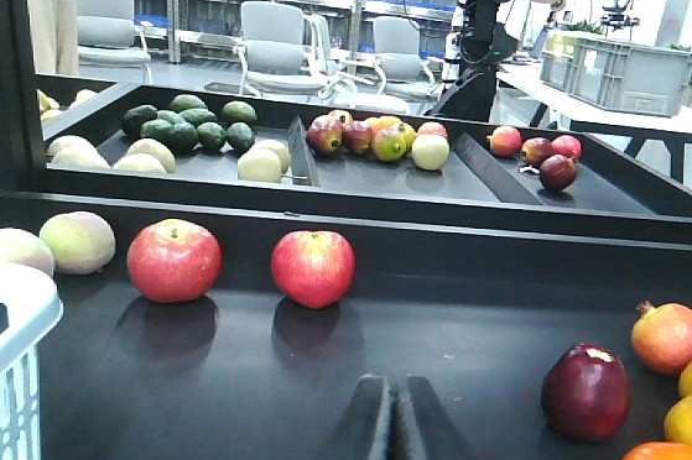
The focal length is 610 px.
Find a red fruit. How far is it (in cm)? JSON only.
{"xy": [670, 336], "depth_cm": 66.0}
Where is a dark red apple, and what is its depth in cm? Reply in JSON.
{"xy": [587, 386], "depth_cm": 53.5}
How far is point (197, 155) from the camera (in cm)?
125.3
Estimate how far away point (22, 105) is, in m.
0.781
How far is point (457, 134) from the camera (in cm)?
160.9
